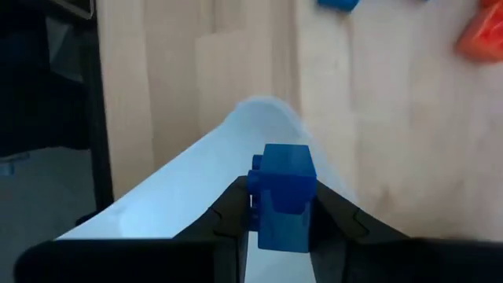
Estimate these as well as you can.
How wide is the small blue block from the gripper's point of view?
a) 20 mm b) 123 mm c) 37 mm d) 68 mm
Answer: a
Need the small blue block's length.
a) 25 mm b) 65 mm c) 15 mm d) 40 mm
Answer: d
